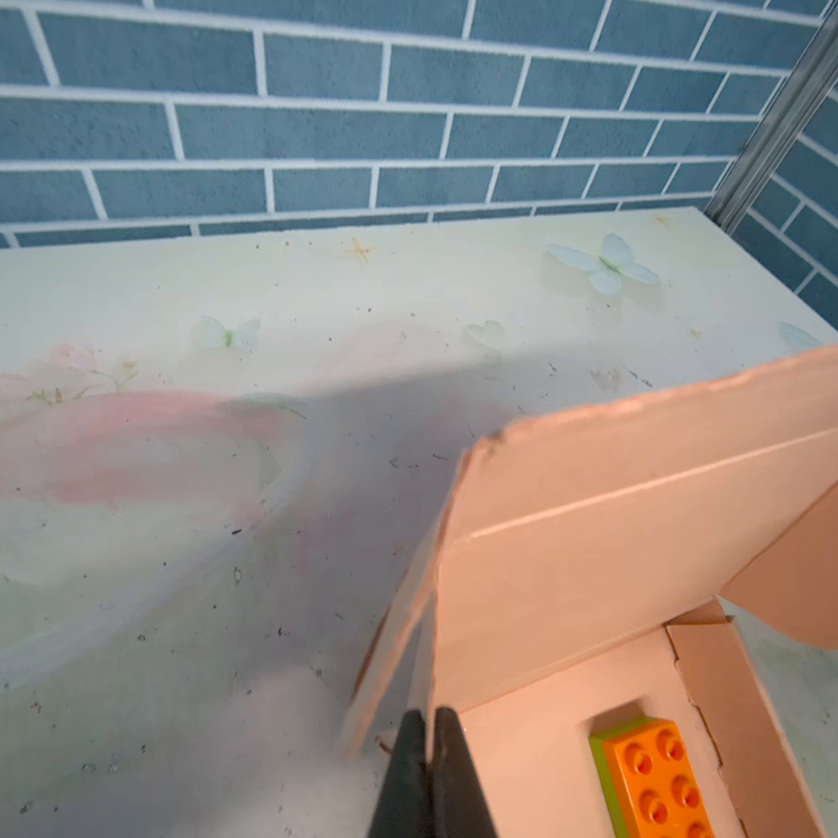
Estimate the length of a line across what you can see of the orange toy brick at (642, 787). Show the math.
Real size ≈ 3.9 cm
Endpoints: (606, 800), (692, 772)
Size in the image = √((692 - 606)² + (800 - 772)²) = 90 px
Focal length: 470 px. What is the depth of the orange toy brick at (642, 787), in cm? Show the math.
Distance = focal length × real size / size in the image = 470 × 3.9 / 90 = 20.4 cm
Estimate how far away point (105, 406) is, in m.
0.29
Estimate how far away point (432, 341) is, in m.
0.37
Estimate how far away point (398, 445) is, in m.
0.31
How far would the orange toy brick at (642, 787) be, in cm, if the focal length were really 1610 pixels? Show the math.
Distance = focal length × real size / size in the image = 1610 × 3.9 / 90 = 69.8 cm
